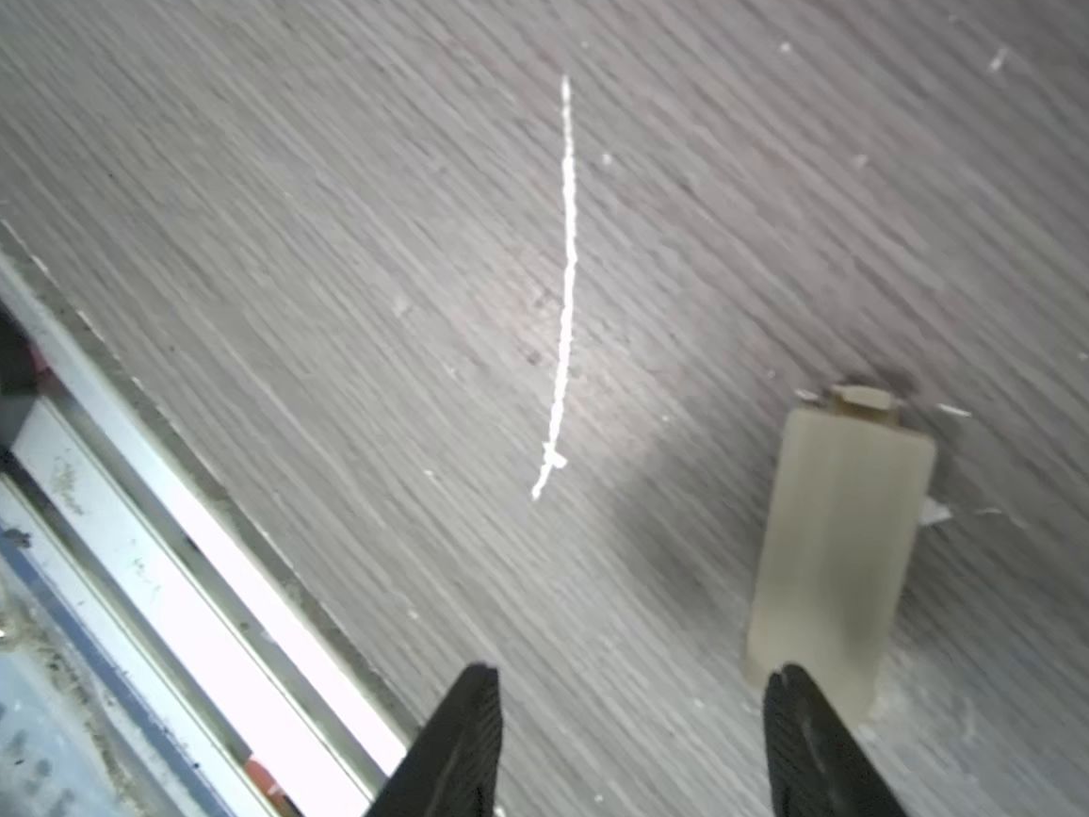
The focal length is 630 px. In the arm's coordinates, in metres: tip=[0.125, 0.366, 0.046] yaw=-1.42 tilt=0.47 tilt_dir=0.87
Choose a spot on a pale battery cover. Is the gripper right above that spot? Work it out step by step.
Pale battery cover: at (840, 546)
Going straight down, the gripper lands at: (683, 583)
Error right in the picture: about 0.029 m
Error up in the picture: about 0.012 m
Picture right, in the arm's axes = (cos(yaw), sin(yaw)) = (cos(-1.42), sin(-1.42)) = (0.150, -0.989)
Picture up, in the arm's axes = (-sin(yaw), cos(yaw)) = (0.989, 0.150)
Move = error right * picture right + error up * picture up = 0.029 * (0.150, -0.989) + 0.012 * (0.989, 0.150) = (0.016, -0.027) m
New position = tip + move = (0.125, 0.366) + (0.016, -0.027) = (0.141, 0.339) m
Length of the move = sqrt(0.016^2 + (-0.027)^2) = 0.031 m
Lined up (within 0.02 m)? 0.031 >= 0.02, so no
